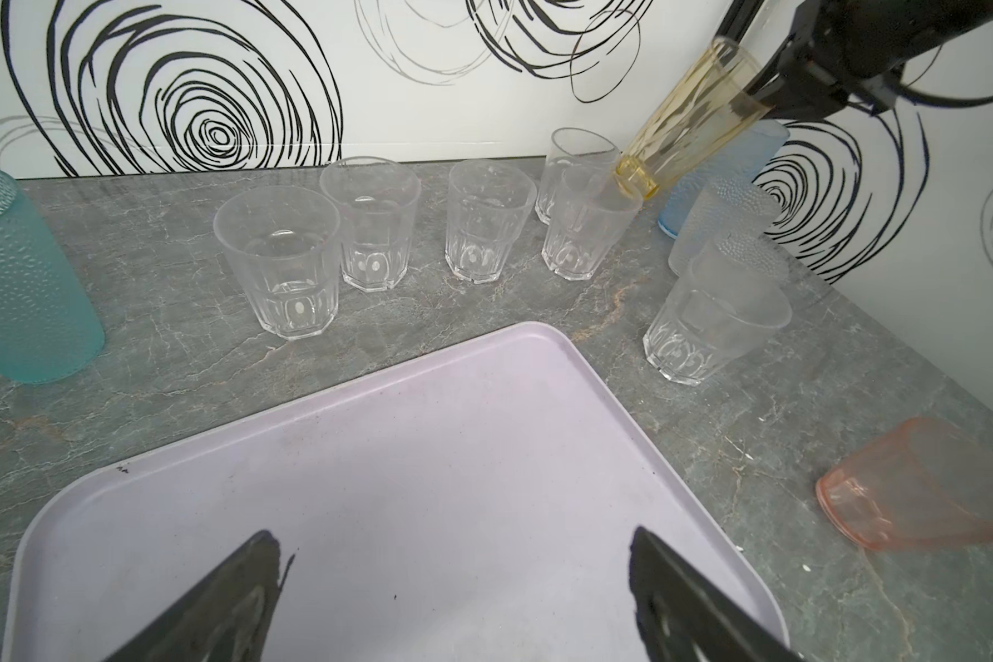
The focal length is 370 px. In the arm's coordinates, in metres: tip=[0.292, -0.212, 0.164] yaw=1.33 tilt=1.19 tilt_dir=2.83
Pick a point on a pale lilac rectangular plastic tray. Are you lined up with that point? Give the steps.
Pale lilac rectangular plastic tray: at (457, 484)
Where the gripper would land if it went straight down: (404, 625)
Error right in the picture ≈ 0.030 m
Error up in the picture ≈ 0.075 m
Picture right, in the arm's axes = (cos(yaw), sin(yaw)) = (cos(1.33), sin(1.33)) = (0.238, 0.971)
Picture up, in the arm's axes = (-sin(yaw), cos(yaw)) = (-0.971, 0.238)
Move = error right · picture right + error up · picture up = 0.030 · (0.238, 0.971) + 0.075 · (-0.971, 0.238) = (-0.066, 0.047) m
Goal = tip + move = (0.292, -0.212) + (-0.066, 0.047) = (0.226, -0.165) m
Length of the move = √((-0.066)² + 0.047²) = 0.081 m
Lined up (within 0.02 m)? 0.081 ≥ 0.02, so no
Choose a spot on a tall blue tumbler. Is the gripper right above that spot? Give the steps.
Tall blue tumbler: at (45, 329)
Where the gripper would land if it went straight down: (404, 625)
Error right in the picture ≈ -0.244 m
Error up in the picture ≈ 0.138 m
Picture right, in the arm's axes = (cos(yaw), sin(yaw)) = (cos(1.33), sin(1.33)) = (0.238, 0.971)
Picture up, in the arm's axes = (-sin(yaw), cos(yaw)) = (-0.971, 0.238)
Move = error right · picture right + error up · picture up = -0.244 · (0.238, 0.971) + 0.138 · (-0.971, 0.238) = (-0.192, -0.204) m
Goal = tip + move = (0.292, -0.212) + (-0.192, -0.204) = (0.100, -0.416) m
Length of the move = √((-0.192)² + (-0.204)²) = 0.280 m
Lined up (within 0.02 m)? 0.280 ≥ 0.02, so no
